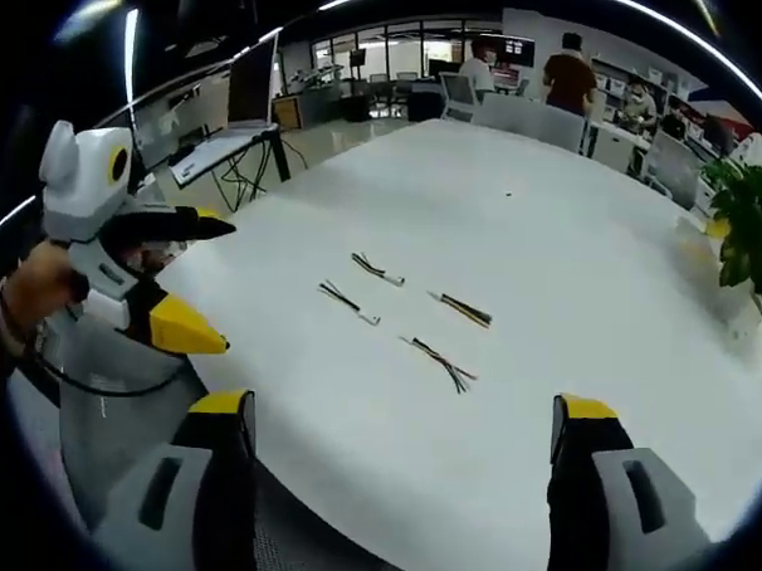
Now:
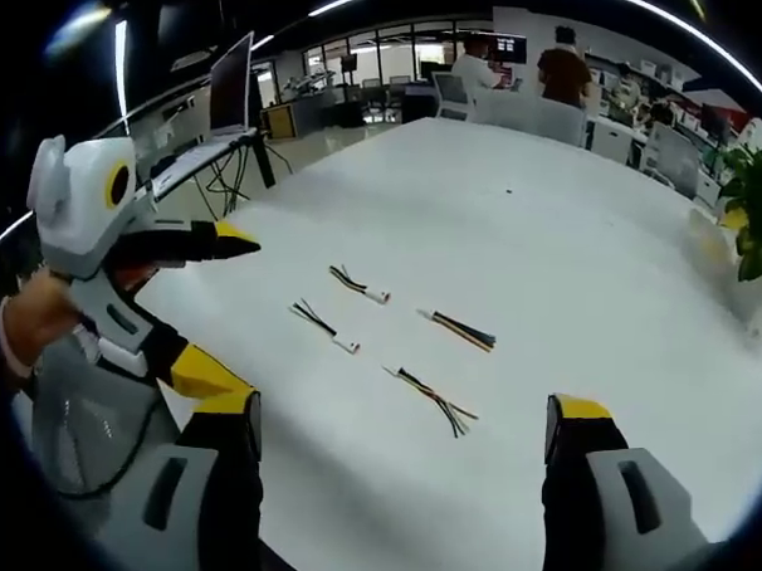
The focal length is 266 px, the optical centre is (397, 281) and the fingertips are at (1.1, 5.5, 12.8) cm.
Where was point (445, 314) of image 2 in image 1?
[451, 296]
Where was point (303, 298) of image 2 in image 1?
[329, 280]
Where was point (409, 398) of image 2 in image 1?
[420, 361]
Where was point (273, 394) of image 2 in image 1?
[303, 358]
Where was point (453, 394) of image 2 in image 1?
[456, 359]
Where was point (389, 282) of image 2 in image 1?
[404, 267]
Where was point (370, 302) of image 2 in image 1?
[388, 284]
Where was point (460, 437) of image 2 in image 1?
[462, 393]
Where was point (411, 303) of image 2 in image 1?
[423, 286]
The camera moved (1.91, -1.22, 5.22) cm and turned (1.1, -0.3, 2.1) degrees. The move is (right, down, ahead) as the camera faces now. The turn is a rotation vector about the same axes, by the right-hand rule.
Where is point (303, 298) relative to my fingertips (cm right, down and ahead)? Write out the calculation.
Same point in image 1: (329, 280)
Lens distortion: small
Corrected for the turn = (329, 280) rotated by (-1.1, 0.3, -2.1) degrees = (331, 288)
Parallax in x = 331 - 303 = 28 px
Pixels from centre = 331 - 397 = -66 px
Depth = (focal length * move right - pixels from centre * move ahead) / parallax = (266 * 1.91 - (-66) * 5.22) / 28 = (508.06 - (-344.52)) / 28 = 852.58 / 28 = 30.4 cm
Right of the camera ~ -11.2 cm
Down from the camera ~ 2.0 cm
From the fingertips = (right, down, depth) - fingertips = (-11.2, 2.0, 30.4) - (1.1, 5.5, 12.8) = (-12.3, -3.5, 17.6) cm
Between the fingers? no
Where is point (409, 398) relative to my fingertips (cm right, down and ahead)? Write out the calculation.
Same point in image 1: (420, 361)
Lens distortion: too large to triangulate
Depth ~ 20.9 cm
Right of the camera ~ 1.0 cm
Down from the camera ~ 9.8 cm
From the fingertips = (right, down, depth) - fingertips = (1.0, 9.8, 20.9) - (1.1, 5.5, 12.8) = (-0.1, 4.3, 8.1) cm
Between the fingers? no
